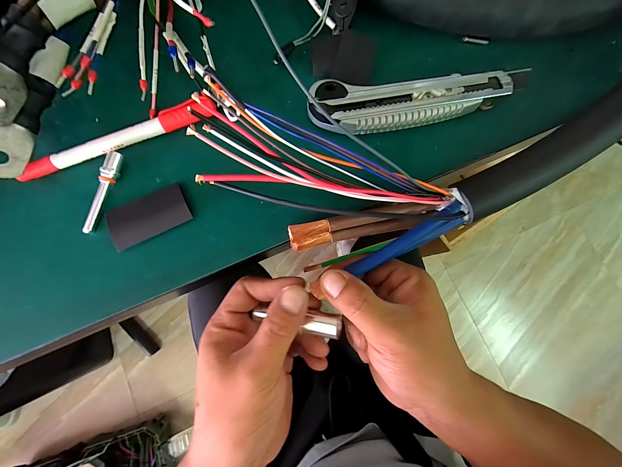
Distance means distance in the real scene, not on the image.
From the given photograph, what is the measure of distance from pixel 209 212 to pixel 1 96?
0.436ft

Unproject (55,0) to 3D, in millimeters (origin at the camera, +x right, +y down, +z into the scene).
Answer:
(-154, -140, 160)

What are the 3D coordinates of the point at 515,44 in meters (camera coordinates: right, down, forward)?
(0.172, -0.158, 0.222)

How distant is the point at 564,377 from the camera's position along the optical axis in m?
1.011

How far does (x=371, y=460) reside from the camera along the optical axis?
0.283 meters

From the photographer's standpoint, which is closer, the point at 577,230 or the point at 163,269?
the point at 163,269

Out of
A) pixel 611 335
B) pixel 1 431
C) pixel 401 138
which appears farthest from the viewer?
pixel 611 335

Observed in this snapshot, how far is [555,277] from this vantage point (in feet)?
3.413

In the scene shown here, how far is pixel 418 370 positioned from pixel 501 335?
109.6 centimetres

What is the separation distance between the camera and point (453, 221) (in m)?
0.189

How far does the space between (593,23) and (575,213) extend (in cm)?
119.4

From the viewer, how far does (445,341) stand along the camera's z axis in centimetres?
16.8

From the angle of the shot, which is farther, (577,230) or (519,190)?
(577,230)

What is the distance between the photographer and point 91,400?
2.882ft

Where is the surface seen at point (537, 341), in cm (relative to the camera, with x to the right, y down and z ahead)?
(87.1, 41.6, 101.9)

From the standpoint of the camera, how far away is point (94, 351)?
2.837 ft

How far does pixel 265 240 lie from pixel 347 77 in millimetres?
140

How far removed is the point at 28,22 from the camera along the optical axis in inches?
6.19

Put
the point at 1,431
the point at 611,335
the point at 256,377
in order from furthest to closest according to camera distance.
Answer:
the point at 611,335 > the point at 1,431 > the point at 256,377

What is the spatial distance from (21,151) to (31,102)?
33 mm

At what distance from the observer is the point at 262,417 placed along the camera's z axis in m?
0.155

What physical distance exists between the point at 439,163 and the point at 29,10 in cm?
28.0

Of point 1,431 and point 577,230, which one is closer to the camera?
point 1,431
